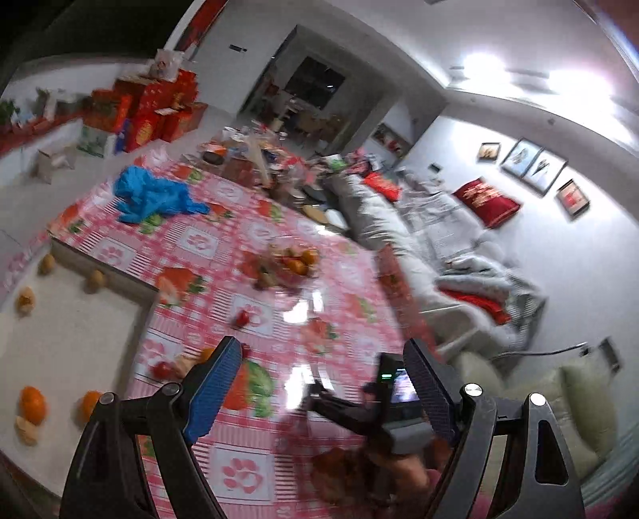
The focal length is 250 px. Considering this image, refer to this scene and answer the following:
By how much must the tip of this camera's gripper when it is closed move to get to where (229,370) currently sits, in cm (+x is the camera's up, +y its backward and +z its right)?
(-0.6, 3.8, -3.8)

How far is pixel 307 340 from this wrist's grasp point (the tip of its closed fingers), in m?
0.286

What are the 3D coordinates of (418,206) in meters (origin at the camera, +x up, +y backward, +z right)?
(0.661, -2.249, 0.960)

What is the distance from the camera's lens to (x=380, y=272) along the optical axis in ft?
2.506

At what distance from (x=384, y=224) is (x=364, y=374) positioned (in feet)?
4.896

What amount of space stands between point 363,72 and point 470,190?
381.3 centimetres

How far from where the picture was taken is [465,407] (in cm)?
6.4

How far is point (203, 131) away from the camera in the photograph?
7.926 ft

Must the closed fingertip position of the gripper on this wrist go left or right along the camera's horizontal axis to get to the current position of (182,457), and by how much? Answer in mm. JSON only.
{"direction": "left", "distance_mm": 35}

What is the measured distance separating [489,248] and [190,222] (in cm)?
183.9

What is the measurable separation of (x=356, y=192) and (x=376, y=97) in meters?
3.557

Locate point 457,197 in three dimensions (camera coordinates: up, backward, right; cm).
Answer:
(72.7, -203.6, 131.0)

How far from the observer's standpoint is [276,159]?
115.7 centimetres

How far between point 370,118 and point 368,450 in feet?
17.319

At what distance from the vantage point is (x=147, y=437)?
0.163 meters

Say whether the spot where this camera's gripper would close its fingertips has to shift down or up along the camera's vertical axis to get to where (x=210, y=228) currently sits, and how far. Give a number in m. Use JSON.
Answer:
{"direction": "up", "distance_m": 0.126}

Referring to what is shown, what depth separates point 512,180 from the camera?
1653 millimetres

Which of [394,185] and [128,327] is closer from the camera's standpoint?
[128,327]

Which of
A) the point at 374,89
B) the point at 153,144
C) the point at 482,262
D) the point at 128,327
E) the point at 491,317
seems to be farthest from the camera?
the point at 374,89

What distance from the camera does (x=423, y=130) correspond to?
3.475 meters

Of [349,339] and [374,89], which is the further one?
[374,89]

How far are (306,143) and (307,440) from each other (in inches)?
204.72

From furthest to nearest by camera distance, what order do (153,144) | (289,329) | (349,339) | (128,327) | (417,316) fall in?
1. (153,144)
2. (417,316)
3. (349,339)
4. (289,329)
5. (128,327)

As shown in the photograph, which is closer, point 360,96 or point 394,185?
point 394,185

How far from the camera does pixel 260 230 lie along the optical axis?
56.4 centimetres

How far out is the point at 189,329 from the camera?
0.960ft

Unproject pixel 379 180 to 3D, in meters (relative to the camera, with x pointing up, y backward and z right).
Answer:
(0.991, -2.458, 0.618)
